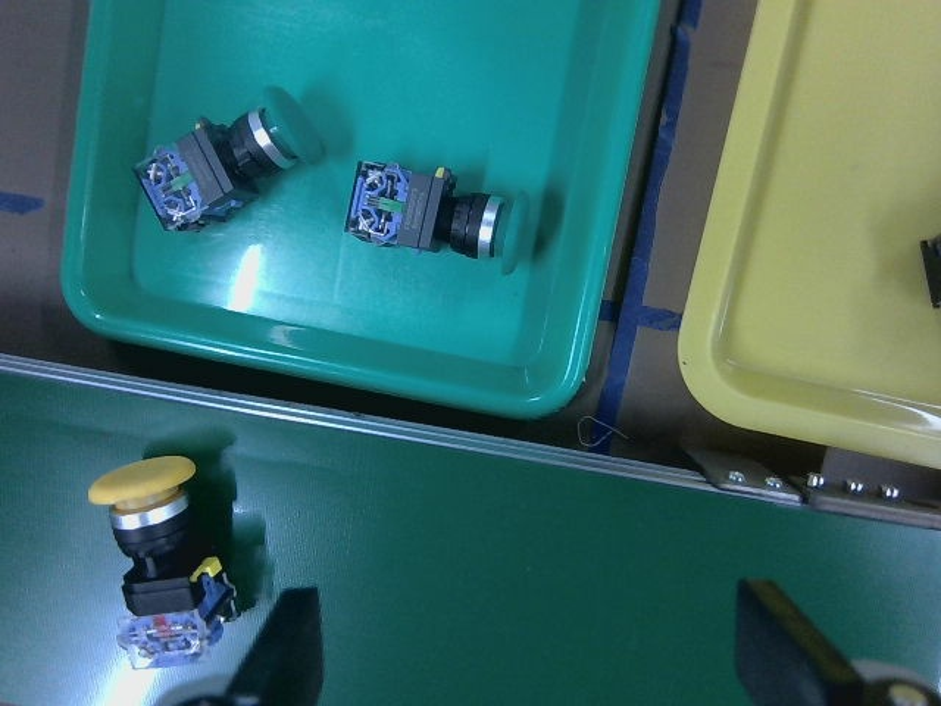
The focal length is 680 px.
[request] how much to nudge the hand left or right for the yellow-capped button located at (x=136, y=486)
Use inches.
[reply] Best guess: 5.5 inches left.
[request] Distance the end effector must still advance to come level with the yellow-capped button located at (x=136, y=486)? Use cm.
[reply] Something like 9.6 centimeters.
